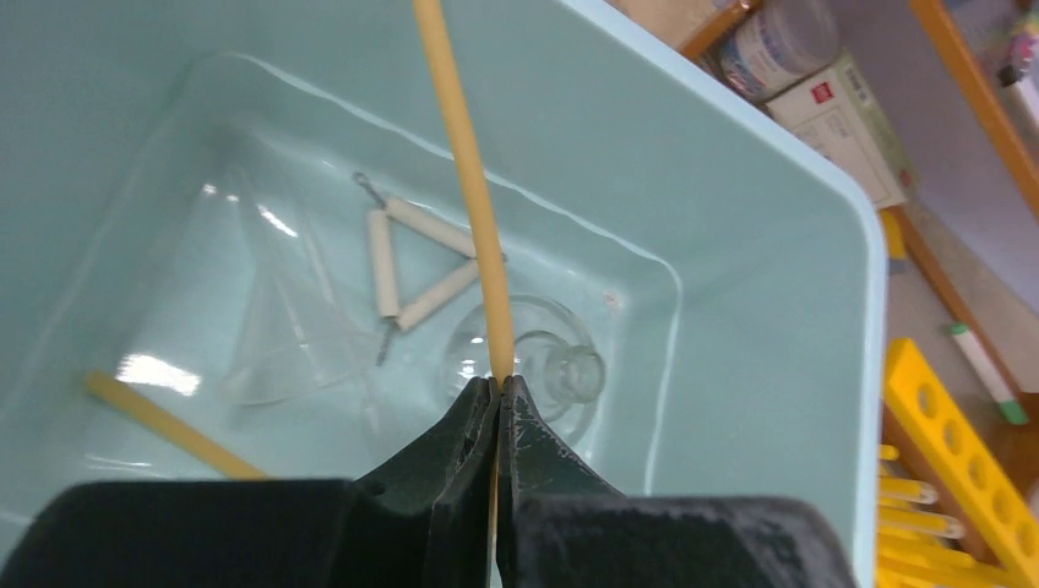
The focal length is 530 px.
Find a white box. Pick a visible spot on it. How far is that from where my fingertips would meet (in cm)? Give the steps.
Where the fingertips would meet: at (500, 385), depth ≈ 14.8 cm
White box: at (827, 110), depth ≈ 37.2 cm
Ahead = object depth − fingertip depth = 37.2 − 14.8 = 22.4 cm
Right of the fingertips ≈ 22.1 cm
Down from the fingertips ≈ -15.8 cm
Distance = √(ahead² + right² + down²) = √(22.4² + 22.1² + (-15.8)²) = 35.2 cm
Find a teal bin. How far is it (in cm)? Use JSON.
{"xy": [189, 107], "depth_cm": 20.6}
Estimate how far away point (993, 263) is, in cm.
51.7
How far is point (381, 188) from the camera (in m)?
0.27
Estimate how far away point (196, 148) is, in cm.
22.2
